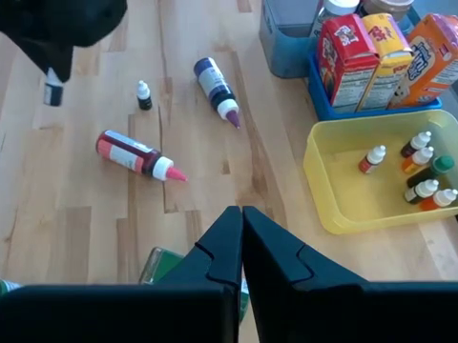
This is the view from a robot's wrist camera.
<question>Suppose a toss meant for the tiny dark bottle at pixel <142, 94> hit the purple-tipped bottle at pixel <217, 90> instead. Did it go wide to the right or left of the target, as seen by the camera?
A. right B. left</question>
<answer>A</answer>
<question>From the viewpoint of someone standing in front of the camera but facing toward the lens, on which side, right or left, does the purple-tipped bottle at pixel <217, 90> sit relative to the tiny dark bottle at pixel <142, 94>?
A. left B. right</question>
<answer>A</answer>
